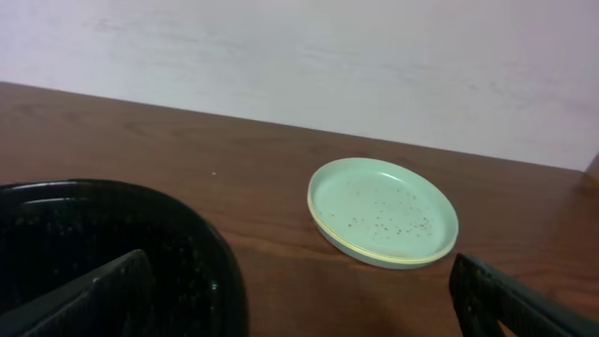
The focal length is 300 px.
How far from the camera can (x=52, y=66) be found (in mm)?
614

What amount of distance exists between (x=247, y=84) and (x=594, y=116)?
0.655m

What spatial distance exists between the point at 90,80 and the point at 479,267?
74.8 cm

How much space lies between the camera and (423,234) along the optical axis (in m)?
0.361

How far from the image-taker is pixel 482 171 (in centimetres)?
55.1

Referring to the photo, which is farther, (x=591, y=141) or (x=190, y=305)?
(x=591, y=141)

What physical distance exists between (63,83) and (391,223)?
0.703 metres

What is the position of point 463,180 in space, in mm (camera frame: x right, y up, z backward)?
(284, -22, -514)

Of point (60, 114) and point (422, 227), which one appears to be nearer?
point (422, 227)

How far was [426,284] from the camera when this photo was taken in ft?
1.027

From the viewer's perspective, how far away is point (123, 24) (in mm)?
561

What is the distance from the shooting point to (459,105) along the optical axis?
573mm

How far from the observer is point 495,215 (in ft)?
1.425

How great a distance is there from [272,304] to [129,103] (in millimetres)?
543

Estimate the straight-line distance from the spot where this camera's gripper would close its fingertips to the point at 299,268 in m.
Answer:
0.229

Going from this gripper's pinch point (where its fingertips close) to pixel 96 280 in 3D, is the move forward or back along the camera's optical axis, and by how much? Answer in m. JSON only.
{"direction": "back", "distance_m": 0.022}

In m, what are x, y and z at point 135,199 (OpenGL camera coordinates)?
(-0.186, -0.038, -0.348)

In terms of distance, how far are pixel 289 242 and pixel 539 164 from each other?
0.577 metres

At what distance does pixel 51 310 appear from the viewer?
6.0 cm

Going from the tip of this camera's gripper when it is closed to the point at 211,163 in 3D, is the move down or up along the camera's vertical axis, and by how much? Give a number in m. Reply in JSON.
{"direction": "up", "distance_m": 0.041}

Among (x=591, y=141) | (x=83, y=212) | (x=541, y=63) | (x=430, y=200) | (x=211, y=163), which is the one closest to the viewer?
(x=83, y=212)

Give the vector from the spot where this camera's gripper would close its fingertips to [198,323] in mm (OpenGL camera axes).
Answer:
(-79, -92, -150)

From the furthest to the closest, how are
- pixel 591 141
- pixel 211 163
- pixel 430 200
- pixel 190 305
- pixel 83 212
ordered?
pixel 591 141 → pixel 211 163 → pixel 430 200 → pixel 83 212 → pixel 190 305

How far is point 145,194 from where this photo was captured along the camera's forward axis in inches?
13.91

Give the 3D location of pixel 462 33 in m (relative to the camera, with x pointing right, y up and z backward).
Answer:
(0.283, 0.228, -0.513)

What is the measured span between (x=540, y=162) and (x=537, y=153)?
0.025m

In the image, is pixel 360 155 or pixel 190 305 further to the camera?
pixel 360 155
